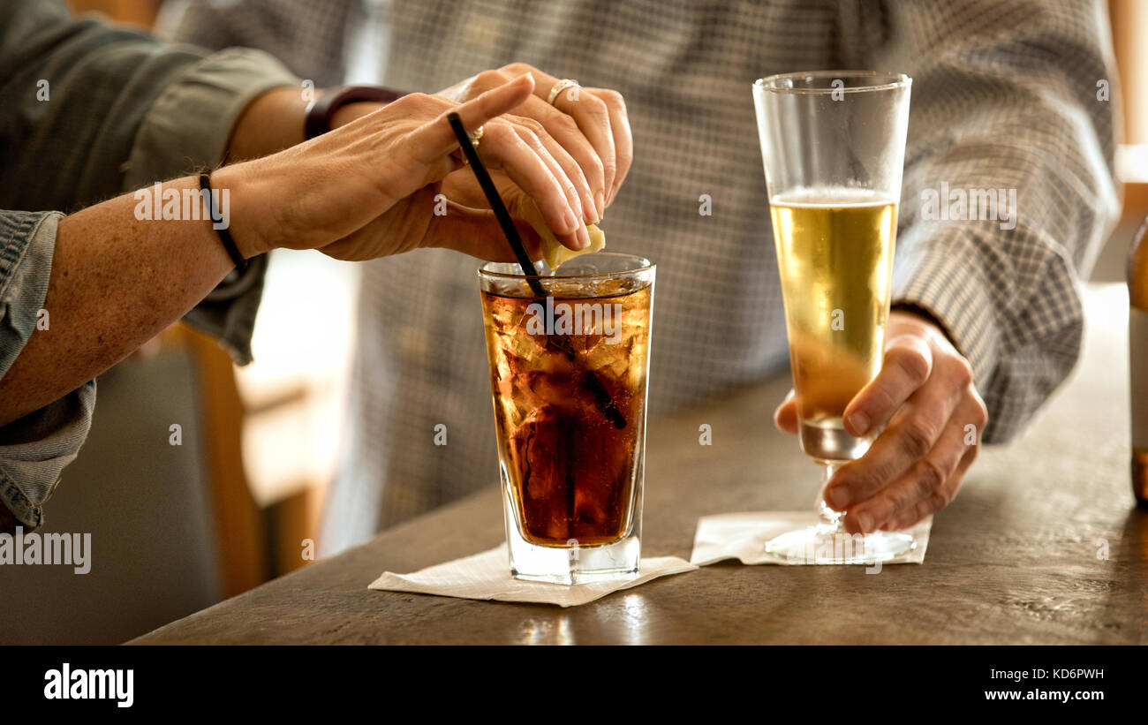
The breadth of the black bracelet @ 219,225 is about 0.2 inches.
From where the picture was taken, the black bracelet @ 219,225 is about 27.7 inches away.
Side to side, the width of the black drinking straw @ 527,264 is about 0.2 inches.
